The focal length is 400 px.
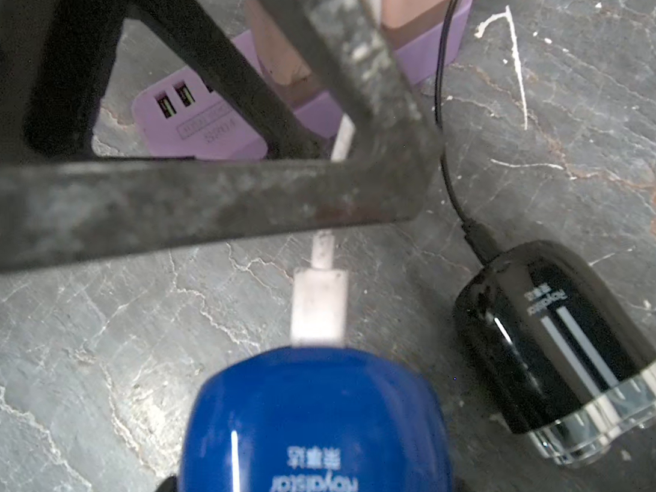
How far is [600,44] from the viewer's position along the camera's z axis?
0.21 m

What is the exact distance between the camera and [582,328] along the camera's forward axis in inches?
5.48

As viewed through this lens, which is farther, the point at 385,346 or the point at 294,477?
the point at 385,346

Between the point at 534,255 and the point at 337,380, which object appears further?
the point at 534,255

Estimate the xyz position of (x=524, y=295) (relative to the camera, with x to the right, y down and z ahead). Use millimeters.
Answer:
(70, 17, 145)

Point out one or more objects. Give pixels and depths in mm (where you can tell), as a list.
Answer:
- white plug (320,303)
- purple power strip (201,123): 174 mm
- blue electric shaver (314,465): 68 mm

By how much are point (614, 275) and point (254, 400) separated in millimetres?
176

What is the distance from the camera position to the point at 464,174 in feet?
0.64

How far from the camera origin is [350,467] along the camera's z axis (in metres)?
0.07

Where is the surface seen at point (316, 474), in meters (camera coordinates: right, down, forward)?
(-0.002, 0.036, 0.067)

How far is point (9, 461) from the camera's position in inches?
6.52

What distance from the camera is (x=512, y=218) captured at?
0.619 ft

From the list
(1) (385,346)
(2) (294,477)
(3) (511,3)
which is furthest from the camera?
(3) (511,3)

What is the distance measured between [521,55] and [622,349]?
5.76 inches

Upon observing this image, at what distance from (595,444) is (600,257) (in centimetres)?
8.3

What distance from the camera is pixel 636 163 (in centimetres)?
19.4

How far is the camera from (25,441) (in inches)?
6.61

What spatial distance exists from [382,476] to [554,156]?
179 millimetres
